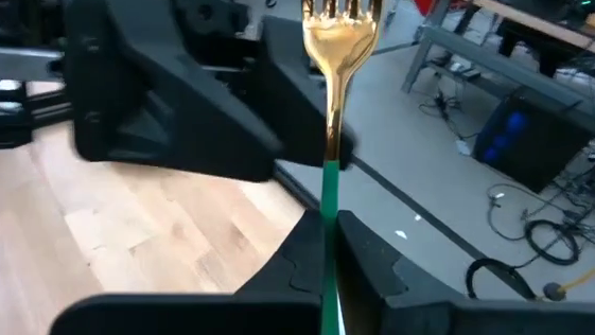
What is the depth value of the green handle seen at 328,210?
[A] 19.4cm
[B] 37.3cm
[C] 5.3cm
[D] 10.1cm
D
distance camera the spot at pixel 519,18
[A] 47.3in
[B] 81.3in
B
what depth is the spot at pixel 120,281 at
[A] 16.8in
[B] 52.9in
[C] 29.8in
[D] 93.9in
A
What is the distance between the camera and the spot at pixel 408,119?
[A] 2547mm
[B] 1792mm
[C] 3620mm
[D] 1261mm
A
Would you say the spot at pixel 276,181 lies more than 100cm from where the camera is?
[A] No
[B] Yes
A
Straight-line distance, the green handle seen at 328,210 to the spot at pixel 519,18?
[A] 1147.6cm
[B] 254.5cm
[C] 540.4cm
B
